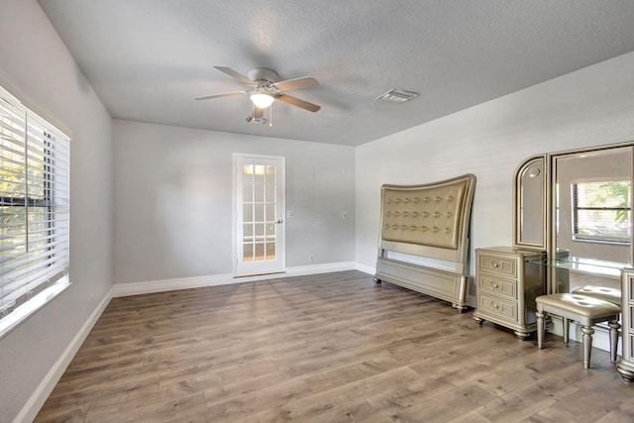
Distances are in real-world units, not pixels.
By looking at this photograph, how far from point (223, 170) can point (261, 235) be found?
1261mm

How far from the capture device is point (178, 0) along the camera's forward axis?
1747 millimetres

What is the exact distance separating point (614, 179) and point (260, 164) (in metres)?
4.42

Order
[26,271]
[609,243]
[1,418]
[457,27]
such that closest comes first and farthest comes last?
[1,418] → [26,271] → [457,27] → [609,243]

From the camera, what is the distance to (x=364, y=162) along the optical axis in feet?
18.5

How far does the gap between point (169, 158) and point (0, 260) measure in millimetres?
3241

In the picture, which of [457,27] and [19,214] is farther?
[457,27]

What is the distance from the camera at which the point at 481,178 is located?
139 inches

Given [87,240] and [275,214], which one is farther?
[275,214]

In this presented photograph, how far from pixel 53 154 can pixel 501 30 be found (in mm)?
3430

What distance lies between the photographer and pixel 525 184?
3064 mm

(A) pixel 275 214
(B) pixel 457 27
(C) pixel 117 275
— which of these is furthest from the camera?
(A) pixel 275 214

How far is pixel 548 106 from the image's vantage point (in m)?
2.88

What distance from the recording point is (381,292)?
4.25m

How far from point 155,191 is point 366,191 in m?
3.61

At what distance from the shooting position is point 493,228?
11.2ft

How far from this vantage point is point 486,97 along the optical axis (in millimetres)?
3283

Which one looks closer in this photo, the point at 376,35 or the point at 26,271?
the point at 26,271

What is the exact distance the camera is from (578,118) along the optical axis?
2.68 meters

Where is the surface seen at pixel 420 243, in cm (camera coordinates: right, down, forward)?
(150, 46, 416)

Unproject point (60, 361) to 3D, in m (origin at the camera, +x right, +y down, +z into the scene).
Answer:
(-1.88, 1.10, 2.11)

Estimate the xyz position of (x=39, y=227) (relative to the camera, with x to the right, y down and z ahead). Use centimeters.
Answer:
(-190, 11, 197)

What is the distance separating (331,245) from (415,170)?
2155 millimetres
